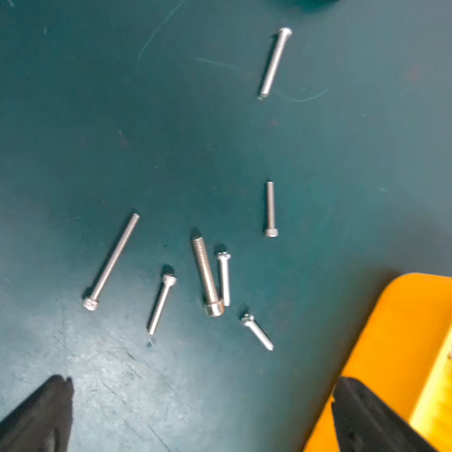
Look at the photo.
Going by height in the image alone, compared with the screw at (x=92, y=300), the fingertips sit lower.
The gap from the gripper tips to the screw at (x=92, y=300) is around 9 centimeters.
